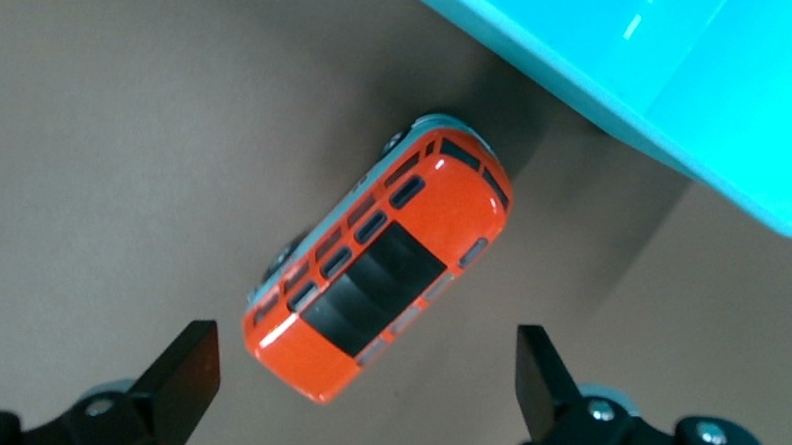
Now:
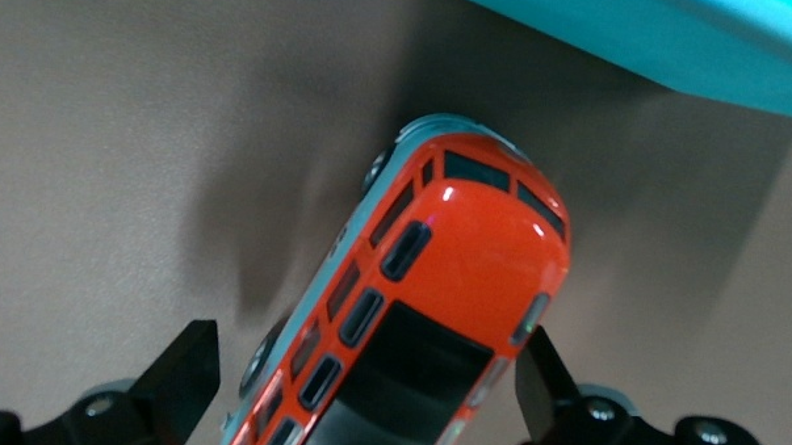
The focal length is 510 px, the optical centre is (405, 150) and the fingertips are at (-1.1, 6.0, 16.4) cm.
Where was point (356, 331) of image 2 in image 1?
[366, 234]
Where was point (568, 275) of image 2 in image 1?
[501, 233]
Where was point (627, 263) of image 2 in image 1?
[550, 245]
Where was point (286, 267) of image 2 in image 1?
[312, 199]
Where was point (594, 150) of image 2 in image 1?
[545, 163]
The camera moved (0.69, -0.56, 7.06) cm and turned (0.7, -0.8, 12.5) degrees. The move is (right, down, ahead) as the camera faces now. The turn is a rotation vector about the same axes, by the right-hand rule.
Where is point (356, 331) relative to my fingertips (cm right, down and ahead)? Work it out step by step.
Same point in image 1: (366, 234)
Lens distortion: small
With the camera's turn undone = (366, 234) rotated by (-0.7, 0.8, -12.5) degrees = (393, 246)
Parallax in y = 246 - 331 = -85 px
Pixels from centre = 246 - 150 = 96 px
Depth = (focal length × move down - pixels from centre × move ahead) / parallax = (510 × (-0.56) - 96 × 7.06) / (-85) = (-285.6 - 677.76) / (-85) = -963.36 / (-85) = 11.3 cm
Right of the camera = (x - centre x) × depth / focal length = (356 - 405) × 11.3 / 510 = -1.1 cm
Down from the camera = (y - centre y) × depth / focal length = (331 - 150) × 11.3 / 510 = 4.0 cm
From the fingertips = (right, down, depth) - fingertips = (-1.1, 4.0, 11.3) - (-1.1, 6.0, 16.4) = (0.0, -2.0, -5.1) cm
Between the fingers? no
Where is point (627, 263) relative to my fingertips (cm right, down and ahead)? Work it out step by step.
Same point in image 1: (550, 245)
Lens distortion: small
With the camera's turn undone = (550, 245) rotated by (-0.7, 0.8, -12.5) degrees = (576, 217)
Parallax in x = 576 - 627 = -51 px
Pixels from centre = 576 - 405 = 171 px
Depth = (focal length × move right - pixels from centre × move ahead) / parallax = (510 × 0.69 - 171 × 7.06) / (-51) = (351.9 - 1207.26) / (-51) = -855.36 / (-51) = 16.8 cm
Right of the camera = (x - centre x) × depth / focal length = (627 - 405) × 16.8 / 510 = 7.3 cm
Down from the camera = (y - centre y) × depth / focal length = (263 - 150) × 16.8 / 510 = 3.7 cm
From the fingertips = (right, down, depth) - fingertips = (7.3, 3.7, 16.8) - (-1.1, 6.0, 16.4) = (8.4, -2.3, 0.4) cm
Between the fingers? no
